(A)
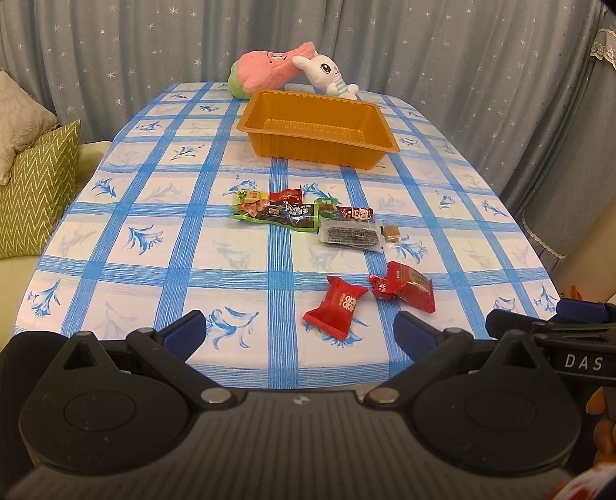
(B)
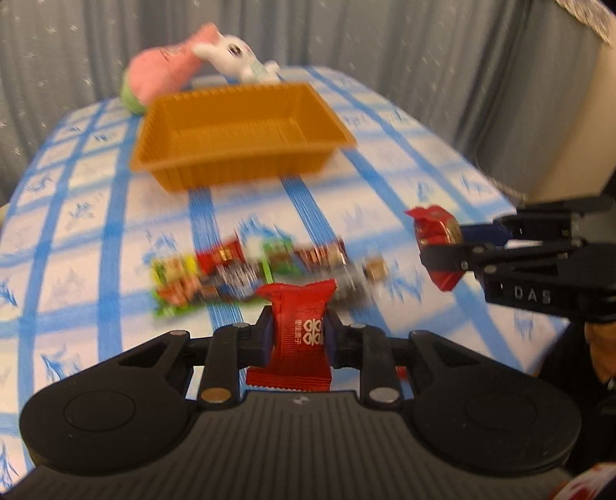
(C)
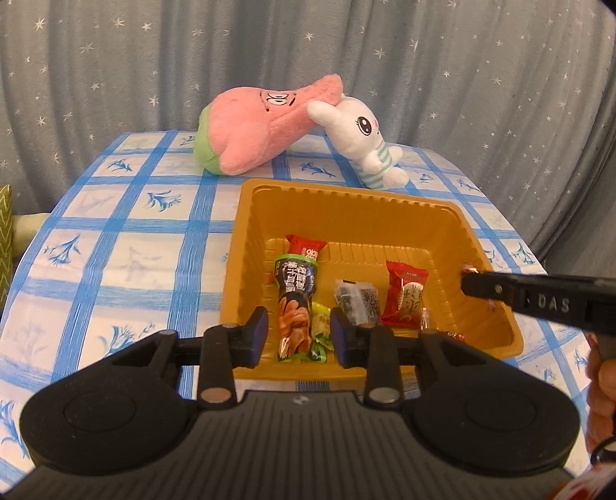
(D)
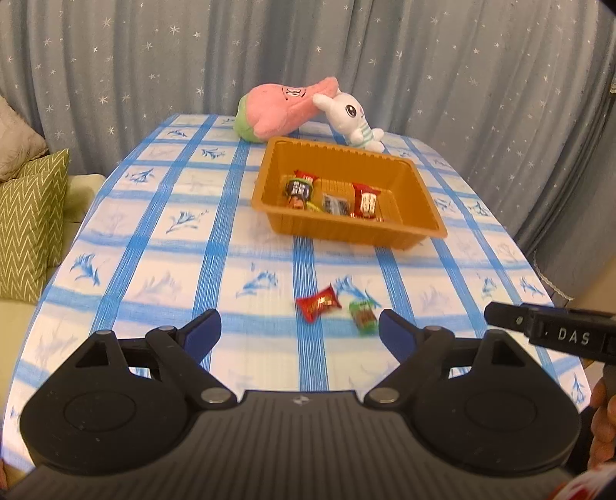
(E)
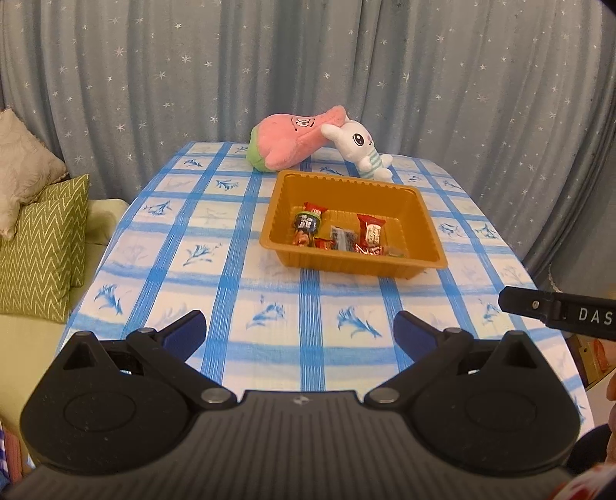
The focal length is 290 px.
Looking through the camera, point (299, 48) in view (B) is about 75.7 centimeters away.
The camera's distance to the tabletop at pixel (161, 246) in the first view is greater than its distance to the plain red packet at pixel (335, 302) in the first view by 5.2 centimeters.
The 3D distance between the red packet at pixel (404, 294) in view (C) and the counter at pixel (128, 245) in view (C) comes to 31.5 centimeters.
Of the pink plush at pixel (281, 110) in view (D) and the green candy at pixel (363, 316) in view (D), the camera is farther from the pink plush.
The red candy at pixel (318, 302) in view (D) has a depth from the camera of 31.7 centimeters.
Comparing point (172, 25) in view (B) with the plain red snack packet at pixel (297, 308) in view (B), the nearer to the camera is the plain red snack packet at pixel (297, 308) in view (B).
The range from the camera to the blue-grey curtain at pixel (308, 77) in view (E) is 76.9 centimeters.
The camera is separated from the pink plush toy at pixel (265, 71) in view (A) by 62.2 centimeters.
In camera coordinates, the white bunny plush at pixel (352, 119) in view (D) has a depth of 56.9 centimeters.
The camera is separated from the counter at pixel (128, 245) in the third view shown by 30.2 centimeters.
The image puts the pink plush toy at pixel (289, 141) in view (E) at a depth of 60.3 centimeters.
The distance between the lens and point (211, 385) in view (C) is 6.3 centimeters.
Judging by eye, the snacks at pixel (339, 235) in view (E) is 47.0 centimeters from the camera.
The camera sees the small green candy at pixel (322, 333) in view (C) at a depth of 24.7 centimeters.
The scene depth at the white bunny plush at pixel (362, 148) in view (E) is 60.3 centimeters.
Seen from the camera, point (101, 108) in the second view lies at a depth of 54.6 centimeters.
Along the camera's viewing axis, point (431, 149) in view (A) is 61.4 centimeters out.
